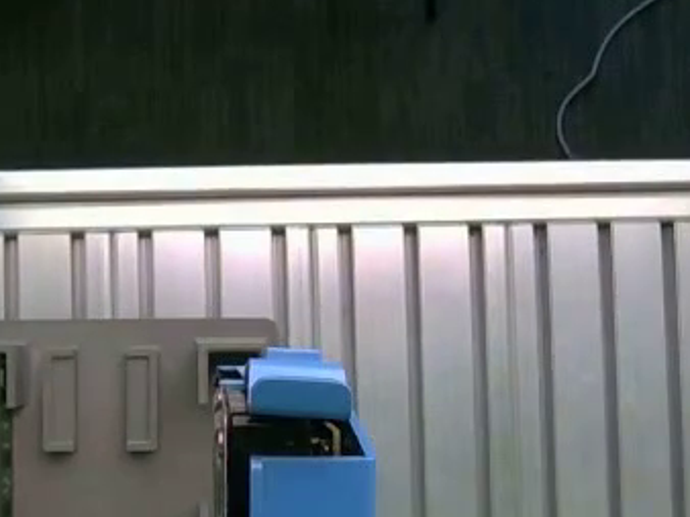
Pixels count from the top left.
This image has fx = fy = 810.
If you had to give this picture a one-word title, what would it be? Workbench
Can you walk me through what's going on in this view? The camera looks down on a pale, grooved surface with a dark area beyond its edge, where a thin cable curves across. In the lower left there is a flat grey plate with raised rectangular frames on it. A bright blue piece with an open, dark interior sits against the plate's right side.
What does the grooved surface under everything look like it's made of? It looks like bare, silvery metal, probably aluminium.
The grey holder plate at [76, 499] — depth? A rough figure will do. 439 mm
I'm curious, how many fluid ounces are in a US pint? There are 16 US fluid ounces in a US pint.
